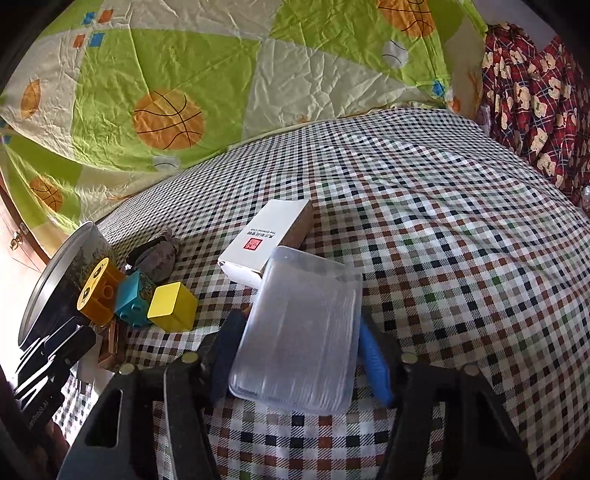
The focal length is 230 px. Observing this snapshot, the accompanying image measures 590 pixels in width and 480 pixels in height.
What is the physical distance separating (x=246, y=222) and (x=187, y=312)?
0.362 feet

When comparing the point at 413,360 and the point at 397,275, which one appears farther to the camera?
the point at 397,275

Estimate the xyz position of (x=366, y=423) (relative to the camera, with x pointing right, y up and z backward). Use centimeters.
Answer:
(3.3, -8.0, -8.1)

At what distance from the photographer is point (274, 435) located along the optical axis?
0.286ft

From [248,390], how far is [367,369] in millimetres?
49

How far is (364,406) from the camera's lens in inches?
3.46

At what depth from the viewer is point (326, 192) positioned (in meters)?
0.222

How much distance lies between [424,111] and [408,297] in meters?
0.410

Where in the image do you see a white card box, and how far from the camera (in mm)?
[266,240], 154 mm

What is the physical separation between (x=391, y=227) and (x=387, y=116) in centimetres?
30.4

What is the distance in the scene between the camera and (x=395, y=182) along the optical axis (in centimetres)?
20.7

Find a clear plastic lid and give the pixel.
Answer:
(298, 336)

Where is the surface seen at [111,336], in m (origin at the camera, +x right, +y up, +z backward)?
(-0.164, -0.072, -0.139)

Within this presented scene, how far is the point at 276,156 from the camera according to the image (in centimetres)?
33.6

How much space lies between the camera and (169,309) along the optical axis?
0.438 ft

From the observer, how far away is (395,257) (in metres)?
0.146

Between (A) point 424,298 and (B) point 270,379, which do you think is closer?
(B) point 270,379

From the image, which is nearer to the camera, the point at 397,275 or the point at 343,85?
the point at 397,275

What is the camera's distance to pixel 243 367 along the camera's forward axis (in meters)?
0.083
